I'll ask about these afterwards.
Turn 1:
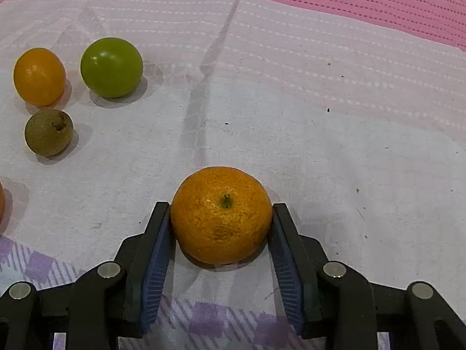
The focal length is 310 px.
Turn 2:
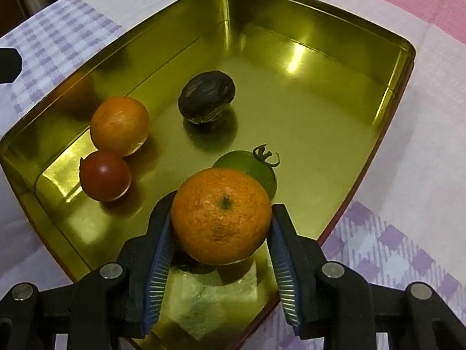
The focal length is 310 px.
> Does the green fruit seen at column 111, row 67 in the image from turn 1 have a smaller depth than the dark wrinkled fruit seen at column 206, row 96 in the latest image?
yes
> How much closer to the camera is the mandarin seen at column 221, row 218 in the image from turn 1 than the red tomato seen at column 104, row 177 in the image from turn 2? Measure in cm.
6.3 cm
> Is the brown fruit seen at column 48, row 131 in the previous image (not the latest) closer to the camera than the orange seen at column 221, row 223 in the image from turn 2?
no
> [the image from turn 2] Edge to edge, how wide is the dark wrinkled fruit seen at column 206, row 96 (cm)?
roughly 4.0 cm
